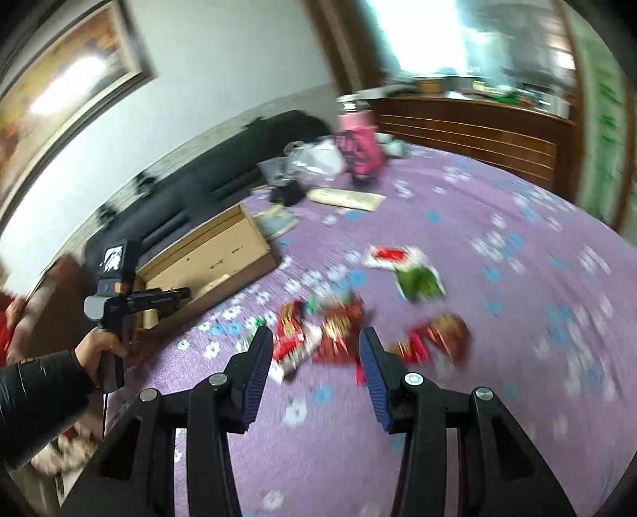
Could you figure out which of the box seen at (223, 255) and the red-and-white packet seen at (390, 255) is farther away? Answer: The box.
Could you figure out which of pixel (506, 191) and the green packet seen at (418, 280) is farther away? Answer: Pixel (506, 191).
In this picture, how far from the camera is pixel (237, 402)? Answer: Depth: 6.6 cm.
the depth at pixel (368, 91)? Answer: Somewhere near 106.3 cm.
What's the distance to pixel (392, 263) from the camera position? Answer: It's 30.1 cm away.
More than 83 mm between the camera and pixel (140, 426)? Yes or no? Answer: no
